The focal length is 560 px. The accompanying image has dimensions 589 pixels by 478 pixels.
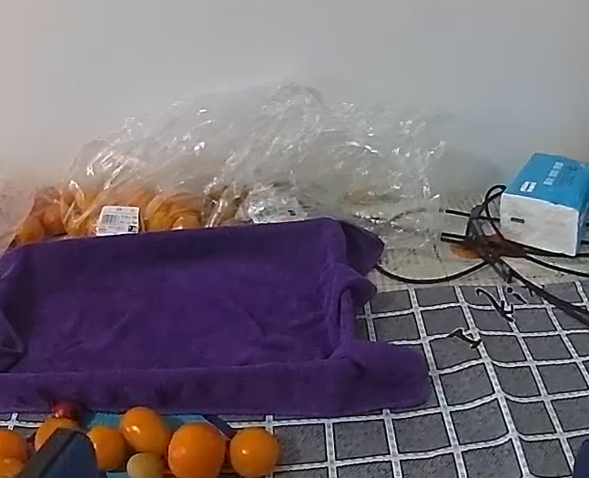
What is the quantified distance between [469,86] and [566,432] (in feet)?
1.45

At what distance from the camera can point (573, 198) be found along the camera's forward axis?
538 millimetres

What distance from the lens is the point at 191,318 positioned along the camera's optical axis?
19.36 inches

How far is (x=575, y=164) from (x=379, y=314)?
334 mm

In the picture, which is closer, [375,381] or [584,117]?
[375,381]

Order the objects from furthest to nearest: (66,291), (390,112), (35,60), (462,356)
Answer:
(35,60) → (390,112) → (66,291) → (462,356)

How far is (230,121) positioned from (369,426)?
372mm

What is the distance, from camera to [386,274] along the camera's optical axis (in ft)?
1.78

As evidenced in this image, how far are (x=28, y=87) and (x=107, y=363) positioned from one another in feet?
1.34

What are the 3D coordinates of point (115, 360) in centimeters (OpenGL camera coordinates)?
(-15.2, -10.0, -44.9)

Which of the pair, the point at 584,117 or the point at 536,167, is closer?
the point at 536,167

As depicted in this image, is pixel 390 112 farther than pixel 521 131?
No

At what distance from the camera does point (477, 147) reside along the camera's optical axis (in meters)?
0.68

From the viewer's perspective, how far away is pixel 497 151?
0.68 metres

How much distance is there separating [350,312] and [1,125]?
0.54 meters

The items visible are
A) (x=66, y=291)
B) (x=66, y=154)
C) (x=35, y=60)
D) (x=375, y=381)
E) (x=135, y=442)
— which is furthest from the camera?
(x=66, y=154)

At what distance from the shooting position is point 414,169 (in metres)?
0.61

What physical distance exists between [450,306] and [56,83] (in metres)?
0.54

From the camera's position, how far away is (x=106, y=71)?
644mm

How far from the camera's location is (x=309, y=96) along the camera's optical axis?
637mm

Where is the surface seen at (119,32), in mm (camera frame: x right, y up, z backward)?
(-212, 250, -622)

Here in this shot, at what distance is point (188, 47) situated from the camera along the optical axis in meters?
0.63

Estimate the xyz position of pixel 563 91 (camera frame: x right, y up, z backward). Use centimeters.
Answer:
(34.0, 19.4, -64.1)
